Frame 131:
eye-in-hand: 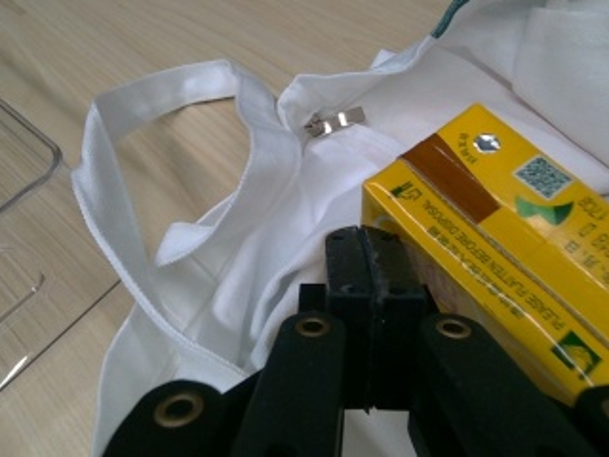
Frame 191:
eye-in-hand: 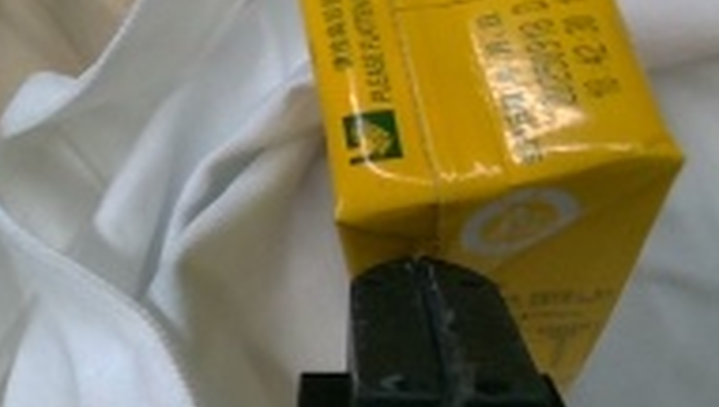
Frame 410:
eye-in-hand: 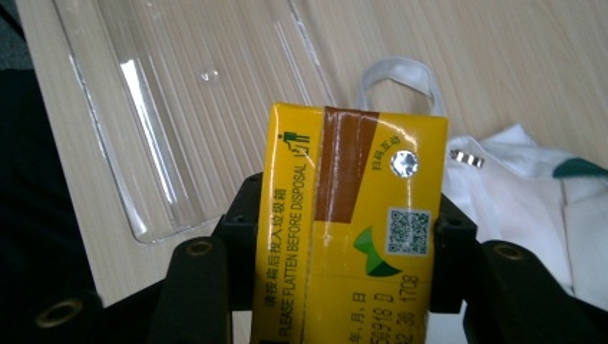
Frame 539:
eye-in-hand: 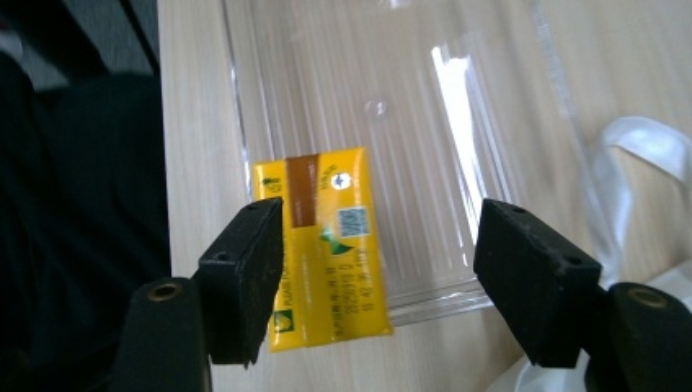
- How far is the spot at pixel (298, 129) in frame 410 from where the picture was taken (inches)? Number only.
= 2.8
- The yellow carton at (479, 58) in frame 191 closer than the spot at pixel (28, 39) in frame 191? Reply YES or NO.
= YES
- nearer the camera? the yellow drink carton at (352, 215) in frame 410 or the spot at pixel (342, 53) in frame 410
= yellow drink carton at (352, 215) in frame 410
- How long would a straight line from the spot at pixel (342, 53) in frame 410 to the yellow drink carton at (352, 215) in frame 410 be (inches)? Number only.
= 10.3
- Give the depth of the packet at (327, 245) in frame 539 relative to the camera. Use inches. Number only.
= 4.8
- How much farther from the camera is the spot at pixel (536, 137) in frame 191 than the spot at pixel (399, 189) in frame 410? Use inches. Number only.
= 1.3
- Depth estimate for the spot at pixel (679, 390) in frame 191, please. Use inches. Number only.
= 7.2
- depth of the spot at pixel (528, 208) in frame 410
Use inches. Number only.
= 10.5
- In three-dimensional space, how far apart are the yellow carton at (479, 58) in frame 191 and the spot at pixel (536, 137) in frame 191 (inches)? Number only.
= 0.5
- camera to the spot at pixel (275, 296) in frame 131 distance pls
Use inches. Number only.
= 6.4
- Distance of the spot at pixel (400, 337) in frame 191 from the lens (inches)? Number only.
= 3.2
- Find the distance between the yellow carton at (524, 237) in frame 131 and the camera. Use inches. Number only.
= 3.5
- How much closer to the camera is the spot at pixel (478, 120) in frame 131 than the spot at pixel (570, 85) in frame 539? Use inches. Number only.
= 6.0
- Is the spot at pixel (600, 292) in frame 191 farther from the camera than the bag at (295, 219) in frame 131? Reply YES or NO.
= NO
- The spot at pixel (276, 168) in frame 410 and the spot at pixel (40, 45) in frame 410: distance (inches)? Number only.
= 12.5
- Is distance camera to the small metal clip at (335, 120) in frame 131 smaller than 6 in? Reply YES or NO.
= NO
